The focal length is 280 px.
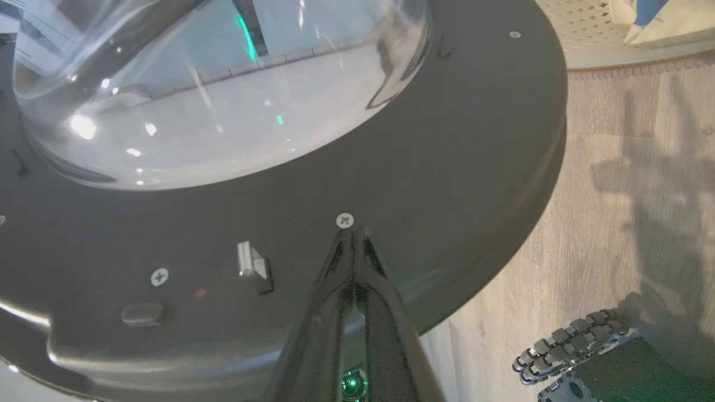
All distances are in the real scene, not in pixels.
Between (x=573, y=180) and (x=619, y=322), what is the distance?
26.4 cm

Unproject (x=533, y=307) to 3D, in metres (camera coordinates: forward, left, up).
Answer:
(0.732, -0.485, -0.294)

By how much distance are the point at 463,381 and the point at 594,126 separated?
1459 millimetres

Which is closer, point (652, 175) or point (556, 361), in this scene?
point (652, 175)

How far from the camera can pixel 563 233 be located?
566 mm

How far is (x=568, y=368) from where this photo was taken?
427mm

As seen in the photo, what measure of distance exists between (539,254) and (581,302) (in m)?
0.13

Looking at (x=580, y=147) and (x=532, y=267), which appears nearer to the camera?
(x=580, y=147)

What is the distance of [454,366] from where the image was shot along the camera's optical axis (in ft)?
4.86

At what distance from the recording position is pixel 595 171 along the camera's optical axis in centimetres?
43.4

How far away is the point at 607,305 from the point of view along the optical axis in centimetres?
50.1

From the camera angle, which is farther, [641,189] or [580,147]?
[580,147]

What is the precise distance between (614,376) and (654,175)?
305 mm

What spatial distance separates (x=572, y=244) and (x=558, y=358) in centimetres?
23.7

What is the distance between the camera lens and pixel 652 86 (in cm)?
32.4

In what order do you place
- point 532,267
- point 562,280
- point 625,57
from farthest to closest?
1. point 532,267
2. point 562,280
3. point 625,57

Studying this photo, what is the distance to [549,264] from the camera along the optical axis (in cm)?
63.3

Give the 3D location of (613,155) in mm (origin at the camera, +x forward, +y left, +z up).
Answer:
(395, -387, 68)

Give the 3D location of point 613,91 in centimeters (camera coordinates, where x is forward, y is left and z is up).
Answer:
(37.1, -36.7, 15.6)

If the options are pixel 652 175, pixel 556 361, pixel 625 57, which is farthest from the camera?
pixel 556 361

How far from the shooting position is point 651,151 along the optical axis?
34.4 centimetres

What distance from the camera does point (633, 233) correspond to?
40.8 cm

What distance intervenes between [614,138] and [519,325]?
2.115ft
